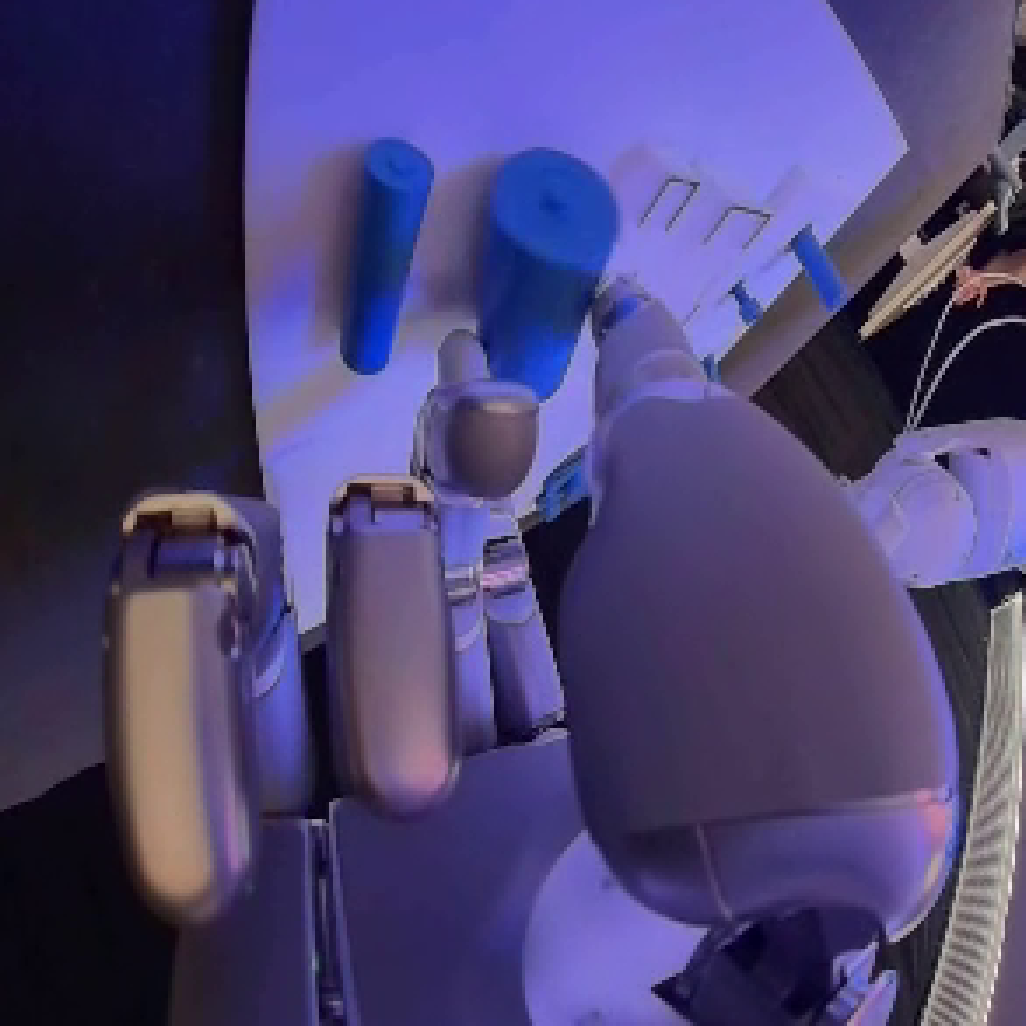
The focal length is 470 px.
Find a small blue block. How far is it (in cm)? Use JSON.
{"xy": [397, 176], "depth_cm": 8.6}
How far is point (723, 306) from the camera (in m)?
0.274
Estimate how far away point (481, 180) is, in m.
0.112
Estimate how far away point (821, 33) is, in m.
0.125
